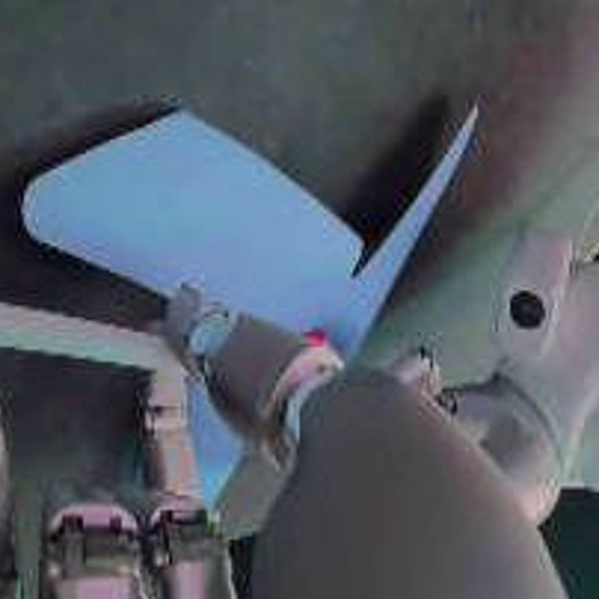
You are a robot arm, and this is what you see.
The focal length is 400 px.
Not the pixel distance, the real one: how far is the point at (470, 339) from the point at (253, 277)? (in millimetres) 367 mm
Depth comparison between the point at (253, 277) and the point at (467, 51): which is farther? the point at (467, 51)
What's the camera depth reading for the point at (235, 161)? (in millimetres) 139 mm
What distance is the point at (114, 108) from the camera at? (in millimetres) 114 mm
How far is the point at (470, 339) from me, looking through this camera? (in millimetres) 455 mm
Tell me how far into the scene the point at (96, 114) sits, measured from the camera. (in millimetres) 111 mm
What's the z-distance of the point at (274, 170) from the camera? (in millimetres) 150 mm
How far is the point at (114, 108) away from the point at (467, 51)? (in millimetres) 164 mm
